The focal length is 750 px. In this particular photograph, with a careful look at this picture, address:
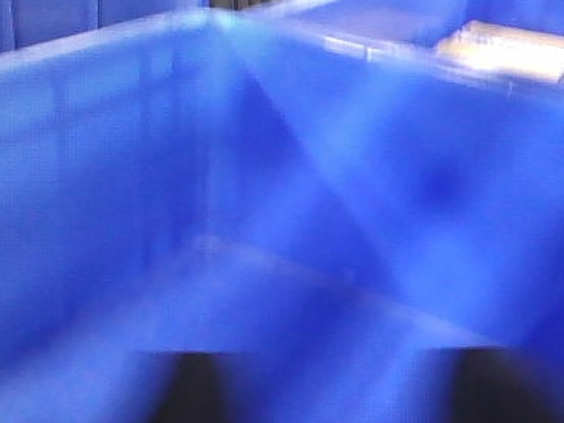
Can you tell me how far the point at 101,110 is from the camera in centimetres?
40.7

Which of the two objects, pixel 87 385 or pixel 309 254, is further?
pixel 309 254

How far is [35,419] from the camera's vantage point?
39.8cm

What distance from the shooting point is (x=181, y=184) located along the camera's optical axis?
482 mm

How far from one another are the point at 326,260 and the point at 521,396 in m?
0.40

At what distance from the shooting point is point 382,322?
466 mm

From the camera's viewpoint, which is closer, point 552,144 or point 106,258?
point 552,144

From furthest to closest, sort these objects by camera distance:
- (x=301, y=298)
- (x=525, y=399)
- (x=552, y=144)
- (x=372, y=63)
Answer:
(x=301, y=298) > (x=372, y=63) > (x=552, y=144) > (x=525, y=399)

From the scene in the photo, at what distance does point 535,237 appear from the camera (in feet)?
1.36

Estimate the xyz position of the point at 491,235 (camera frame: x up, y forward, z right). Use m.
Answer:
(-0.014, 0.431, 0.121)

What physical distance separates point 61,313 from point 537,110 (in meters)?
0.27

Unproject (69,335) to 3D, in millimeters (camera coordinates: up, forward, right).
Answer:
(-68, 425, -115)

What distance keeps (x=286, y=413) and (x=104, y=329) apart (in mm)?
119

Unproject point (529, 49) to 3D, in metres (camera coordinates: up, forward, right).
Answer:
(0.167, 0.762, 0.255)

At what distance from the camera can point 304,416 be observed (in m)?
0.40

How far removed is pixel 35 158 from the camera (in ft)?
1.24

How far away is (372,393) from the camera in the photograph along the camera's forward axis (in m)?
0.41

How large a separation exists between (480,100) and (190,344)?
0.22 meters

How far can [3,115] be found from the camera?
357 mm

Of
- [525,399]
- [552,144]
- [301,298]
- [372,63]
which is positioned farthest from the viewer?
[301,298]

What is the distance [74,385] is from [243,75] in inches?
8.23

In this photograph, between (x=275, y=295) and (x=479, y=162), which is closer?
(x=479, y=162)

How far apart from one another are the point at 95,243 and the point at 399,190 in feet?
0.59
